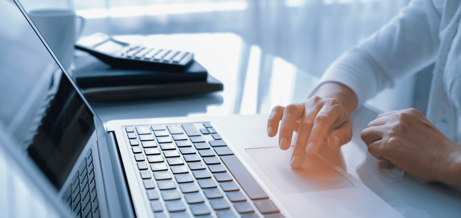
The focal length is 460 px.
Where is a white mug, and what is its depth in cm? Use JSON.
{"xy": [59, 31], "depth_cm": 58.0}
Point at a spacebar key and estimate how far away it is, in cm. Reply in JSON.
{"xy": [244, 178], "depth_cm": 38.0}
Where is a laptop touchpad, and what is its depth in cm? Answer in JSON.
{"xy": [298, 176], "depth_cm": 39.5}
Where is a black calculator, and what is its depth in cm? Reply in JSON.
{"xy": [134, 54], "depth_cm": 61.4}
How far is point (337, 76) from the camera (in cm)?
60.0
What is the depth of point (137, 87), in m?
0.569
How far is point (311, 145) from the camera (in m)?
0.424
